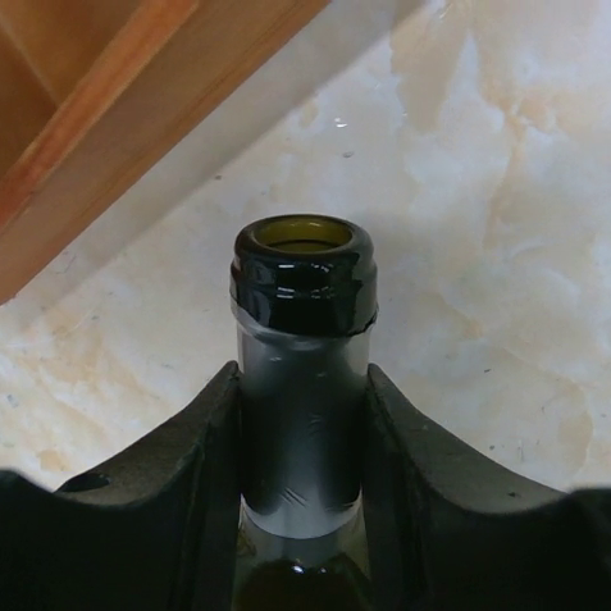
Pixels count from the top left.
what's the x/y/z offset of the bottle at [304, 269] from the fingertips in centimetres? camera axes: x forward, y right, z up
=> (-4.9, 0.0, 2.6)
